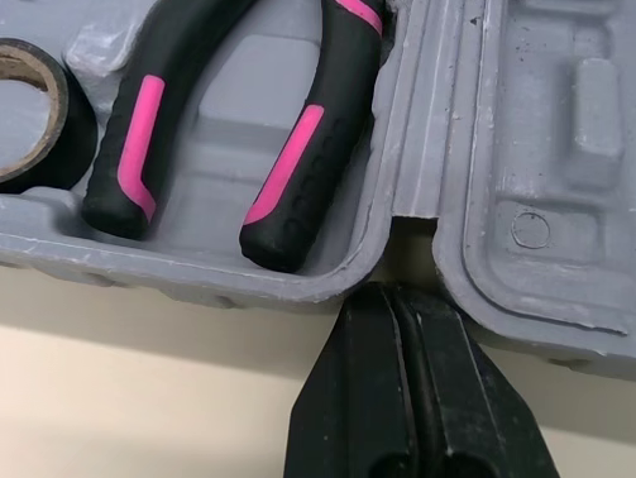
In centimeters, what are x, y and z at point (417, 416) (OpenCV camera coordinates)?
(1.3, 2.2, 6.1)

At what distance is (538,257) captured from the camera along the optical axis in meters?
0.093

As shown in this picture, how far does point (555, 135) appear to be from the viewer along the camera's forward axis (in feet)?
0.338

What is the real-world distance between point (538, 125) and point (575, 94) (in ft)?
0.037

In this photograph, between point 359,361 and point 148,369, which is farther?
point 148,369

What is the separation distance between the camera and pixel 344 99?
9.7cm

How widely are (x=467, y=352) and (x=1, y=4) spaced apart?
147mm

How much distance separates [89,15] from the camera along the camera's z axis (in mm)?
118

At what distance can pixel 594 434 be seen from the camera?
0.281 feet

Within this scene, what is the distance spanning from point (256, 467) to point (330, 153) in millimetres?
60

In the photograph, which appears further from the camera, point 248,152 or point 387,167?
point 248,152

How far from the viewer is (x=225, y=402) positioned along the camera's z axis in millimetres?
97

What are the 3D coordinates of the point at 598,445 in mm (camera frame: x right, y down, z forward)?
(51, 37, 85)

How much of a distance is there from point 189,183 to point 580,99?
0.087 meters

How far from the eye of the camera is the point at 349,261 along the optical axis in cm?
8.3

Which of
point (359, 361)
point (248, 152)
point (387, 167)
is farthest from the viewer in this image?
point (248, 152)

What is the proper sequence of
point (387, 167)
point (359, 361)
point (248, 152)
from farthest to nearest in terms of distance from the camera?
point (248, 152)
point (387, 167)
point (359, 361)

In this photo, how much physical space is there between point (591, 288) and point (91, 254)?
8.6 centimetres

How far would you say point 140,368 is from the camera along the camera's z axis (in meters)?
0.101

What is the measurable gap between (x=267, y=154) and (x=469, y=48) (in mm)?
47

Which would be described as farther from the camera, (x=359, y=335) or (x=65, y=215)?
(x=65, y=215)

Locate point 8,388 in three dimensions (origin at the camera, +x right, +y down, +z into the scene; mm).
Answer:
(-64, 31, 103)

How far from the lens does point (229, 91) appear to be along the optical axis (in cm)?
11.7
